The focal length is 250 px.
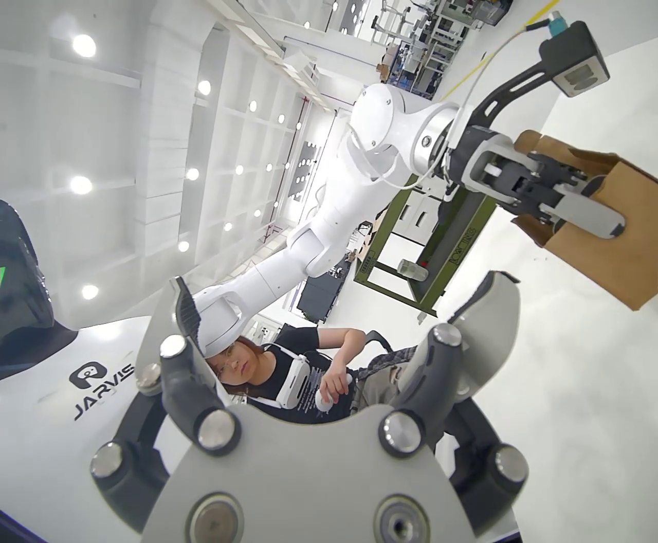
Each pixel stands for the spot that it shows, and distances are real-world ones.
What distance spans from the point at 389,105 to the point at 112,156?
4416mm

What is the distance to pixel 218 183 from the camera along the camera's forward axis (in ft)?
15.277

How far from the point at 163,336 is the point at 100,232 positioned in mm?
4612

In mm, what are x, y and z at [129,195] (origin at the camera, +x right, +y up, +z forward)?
(-2997, 969, 3561)

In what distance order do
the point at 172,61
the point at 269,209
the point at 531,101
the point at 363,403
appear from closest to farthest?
the point at 363,403
the point at 531,101
the point at 172,61
the point at 269,209

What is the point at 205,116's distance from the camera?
3955mm

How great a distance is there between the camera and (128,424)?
6.4 centimetres

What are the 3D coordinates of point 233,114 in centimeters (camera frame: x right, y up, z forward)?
(-166.1, 258.3, 426.5)

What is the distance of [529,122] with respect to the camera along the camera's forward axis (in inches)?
49.66

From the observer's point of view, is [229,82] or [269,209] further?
[269,209]

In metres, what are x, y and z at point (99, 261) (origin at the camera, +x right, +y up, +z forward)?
(-3.396, -0.030, 3.461)

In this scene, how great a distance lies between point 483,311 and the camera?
0.078 meters

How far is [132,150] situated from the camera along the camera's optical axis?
341.6cm

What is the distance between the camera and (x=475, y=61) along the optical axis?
7.482ft

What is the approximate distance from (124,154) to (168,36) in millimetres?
1711

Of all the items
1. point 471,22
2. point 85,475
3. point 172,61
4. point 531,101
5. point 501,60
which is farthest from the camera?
point 172,61

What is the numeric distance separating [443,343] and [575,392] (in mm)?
330

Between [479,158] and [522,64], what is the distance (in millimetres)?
2080

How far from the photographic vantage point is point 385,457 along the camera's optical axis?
2.07 inches

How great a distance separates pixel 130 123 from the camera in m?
3.260

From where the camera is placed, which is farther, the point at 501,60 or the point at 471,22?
the point at 471,22

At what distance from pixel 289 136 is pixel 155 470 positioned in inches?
255.50
